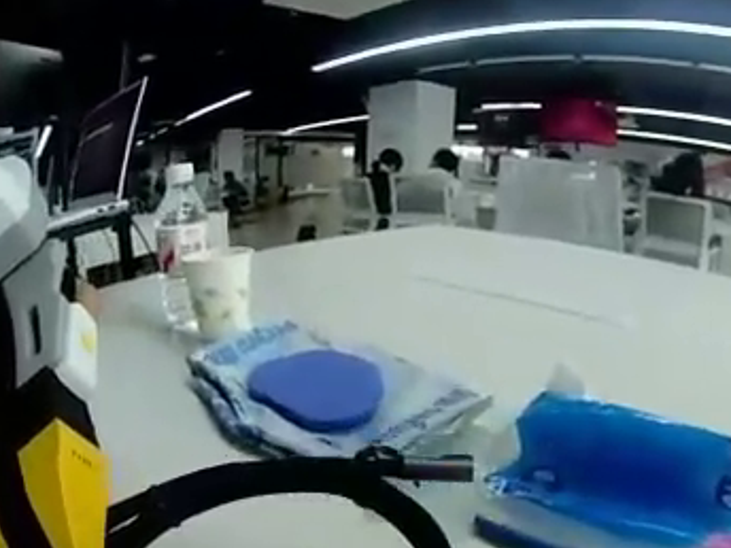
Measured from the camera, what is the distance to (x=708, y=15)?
2542 mm

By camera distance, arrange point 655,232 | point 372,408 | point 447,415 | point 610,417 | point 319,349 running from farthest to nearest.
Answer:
point 655,232, point 319,349, point 372,408, point 447,415, point 610,417

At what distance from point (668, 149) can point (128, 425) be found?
17.797ft

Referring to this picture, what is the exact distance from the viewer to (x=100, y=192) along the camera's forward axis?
80.6cm

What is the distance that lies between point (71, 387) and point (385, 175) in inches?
139.29

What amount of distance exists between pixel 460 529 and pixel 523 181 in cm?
153.6

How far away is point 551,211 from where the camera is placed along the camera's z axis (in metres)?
1.519

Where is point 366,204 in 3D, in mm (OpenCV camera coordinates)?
(1, -585, 3791)

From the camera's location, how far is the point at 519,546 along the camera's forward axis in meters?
0.159

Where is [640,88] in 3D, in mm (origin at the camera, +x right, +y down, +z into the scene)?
(2949, -2294, 4147)

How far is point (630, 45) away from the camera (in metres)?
3.698

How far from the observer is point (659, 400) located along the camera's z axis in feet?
0.902

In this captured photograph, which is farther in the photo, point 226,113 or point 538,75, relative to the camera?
point 226,113

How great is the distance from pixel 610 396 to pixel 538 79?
5257 millimetres

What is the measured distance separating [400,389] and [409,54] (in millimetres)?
5276

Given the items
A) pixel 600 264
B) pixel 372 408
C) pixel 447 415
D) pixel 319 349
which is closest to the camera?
pixel 447 415

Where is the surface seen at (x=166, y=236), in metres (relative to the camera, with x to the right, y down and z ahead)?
(-0.212, -0.047, 0.449)

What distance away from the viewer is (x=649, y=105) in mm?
4135

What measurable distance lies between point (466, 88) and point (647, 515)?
552.9 cm

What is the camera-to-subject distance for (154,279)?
2.506ft

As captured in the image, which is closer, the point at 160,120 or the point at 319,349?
the point at 319,349

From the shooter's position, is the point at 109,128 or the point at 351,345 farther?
the point at 109,128

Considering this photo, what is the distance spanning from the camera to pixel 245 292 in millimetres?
433
